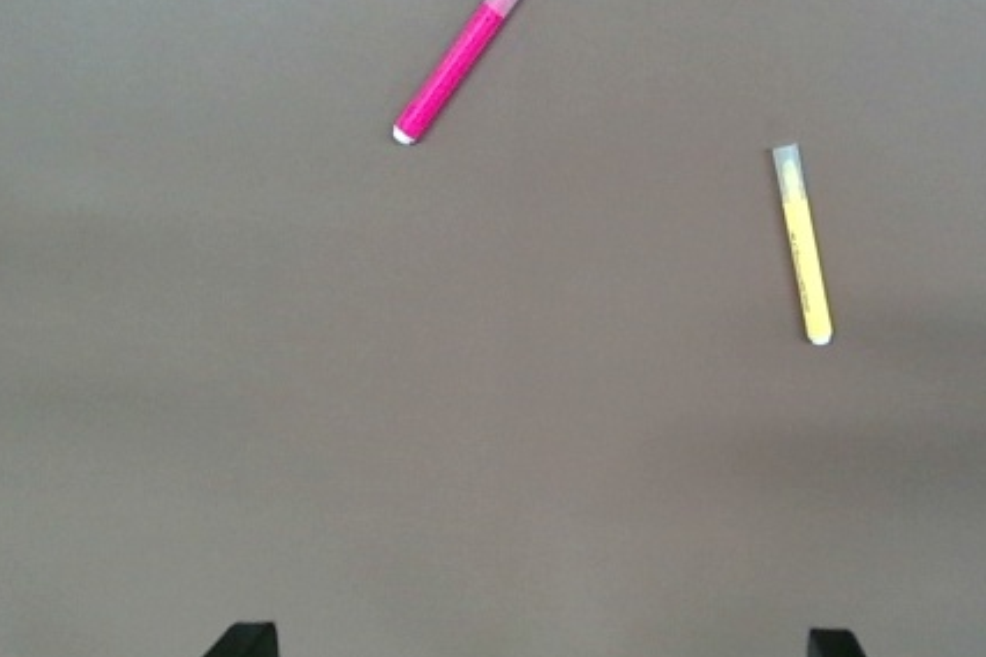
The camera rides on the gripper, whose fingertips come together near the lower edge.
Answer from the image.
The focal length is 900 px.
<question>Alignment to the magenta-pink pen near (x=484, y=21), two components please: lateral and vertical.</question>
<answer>You'd go 0.062 m to the left and 0.197 m up.</answer>
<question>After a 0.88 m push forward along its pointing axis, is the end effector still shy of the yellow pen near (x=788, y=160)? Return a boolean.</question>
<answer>false</answer>
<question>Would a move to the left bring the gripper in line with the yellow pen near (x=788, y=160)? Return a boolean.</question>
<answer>false</answer>
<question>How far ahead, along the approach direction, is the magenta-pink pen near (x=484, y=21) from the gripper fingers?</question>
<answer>Looks like 0.399 m.</answer>
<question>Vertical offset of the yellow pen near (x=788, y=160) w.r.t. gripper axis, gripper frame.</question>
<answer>0.116 m up in the wrist view.</answer>
